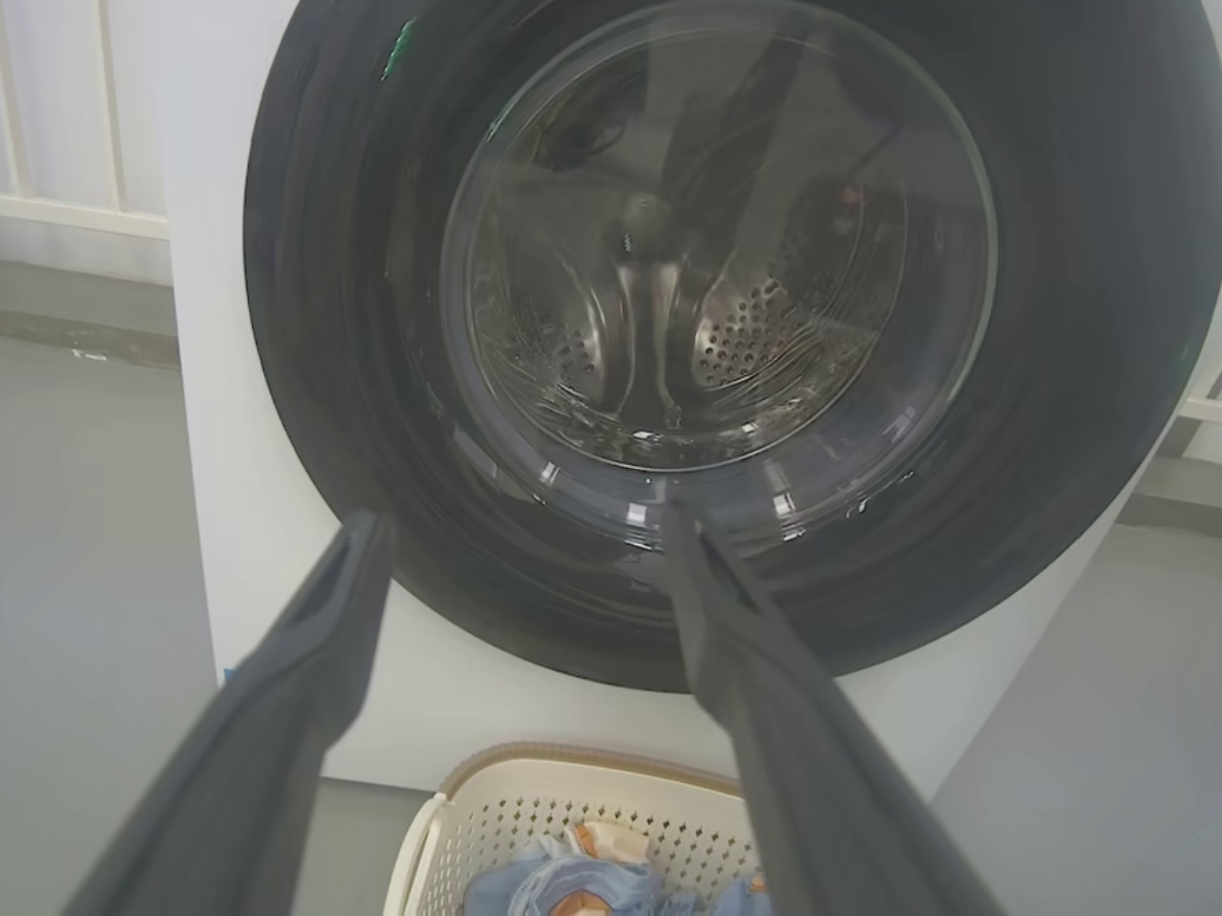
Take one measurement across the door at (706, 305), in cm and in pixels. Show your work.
Physical span ≈ 45.9 cm
Endpoints: (251, 305), (1214, 305)
Span in the image = 1214 - 251 = 963 px
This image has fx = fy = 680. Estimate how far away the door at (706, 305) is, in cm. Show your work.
Depth = focal length · physical span / span in the image = 680 · 45.9 / 963 = 32.4 cm
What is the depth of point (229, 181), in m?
0.34
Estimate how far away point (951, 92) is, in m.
0.30
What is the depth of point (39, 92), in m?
1.08
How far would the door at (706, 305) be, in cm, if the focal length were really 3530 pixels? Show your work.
Depth = focal length · physical span / span in the image = 3530 · 45.9 / 963 = 168.3 cm
